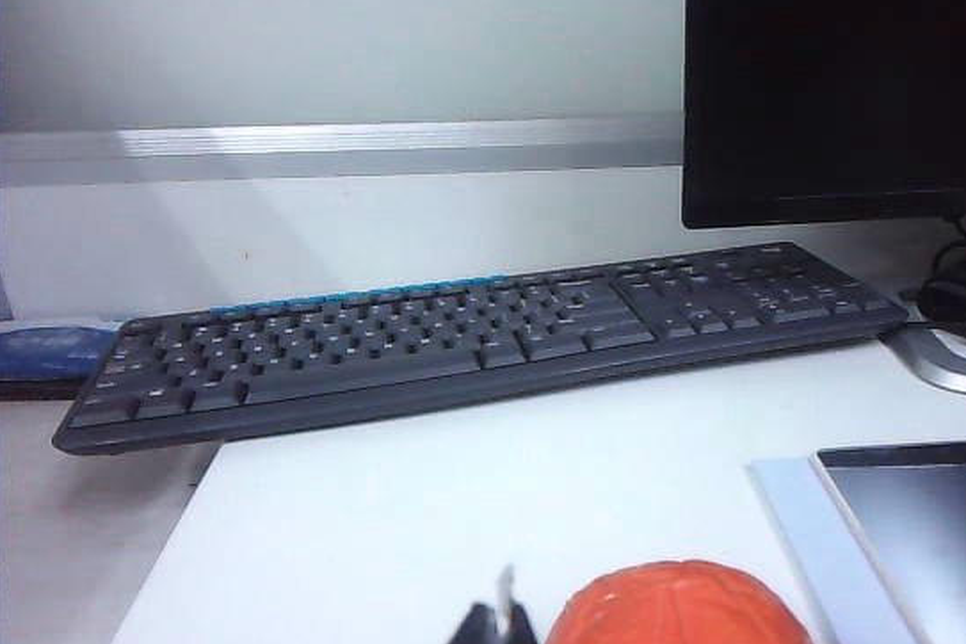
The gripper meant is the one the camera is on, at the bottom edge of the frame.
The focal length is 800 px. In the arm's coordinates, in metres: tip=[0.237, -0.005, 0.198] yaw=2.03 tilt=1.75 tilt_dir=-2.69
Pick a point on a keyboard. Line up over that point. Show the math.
Keyboard: at (479, 333)
Spot straight below the gripper: below the picture
Gap right in the picture ~ -0.048 m
Gap up in the picture ~ 0.334 m
Picture right, in the arm's axes = (cos(yaw), sin(yaw)) = (cos(2.03), sin(2.03)) = (-0.443, 0.896)
Picture up, in the arm's axes = (-sin(yaw), cos(yaw)) = (-0.896, -0.443)
Move = gap right * picture right + gap up * picture up = -0.048 * (-0.443, 0.896) + 0.334 * (-0.896, -0.443) = (-0.278, -0.191) m
Goal = tip + move = (0.237, -0.005) + (-0.278, -0.191) = (-0.041, -0.196) m
Distance to move = sqrt((-0.278)**2 + (-0.191)**2) = 0.337 m
Lined up already (within 0.02 m)? 0.337 >= 0.02, so no
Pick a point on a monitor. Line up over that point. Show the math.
Monitor: at (908, 48)
Spot straight below the gripper: below the picture
Gap right in the picture ~ 0.167 m
Gap up in the picture ~ 0.333 m
Picture right, in the arm's axes = (cos(yaw), sin(yaw)) = (cos(2.03), sin(2.03)) = (-0.443, 0.896)
Picture up, in the arm's axes = (-sin(yaw), cos(yaw)) = (-0.896, -0.443)
Move = gap right * picture right + gap up * picture up = 0.167 * (-0.443, 0.896) + 0.333 * (-0.896, -0.443) = (-0.372, 0.002) m
Goal = tip + move = (0.237, -0.005) + (-0.372, 0.002) = (-0.135, -0.003) m
Distance to move = sqrt((-0.372)**2 + 0.002**2) = 0.372 m
Lined up already (within 0.02 m)? 0.372 >= 0.02, so no
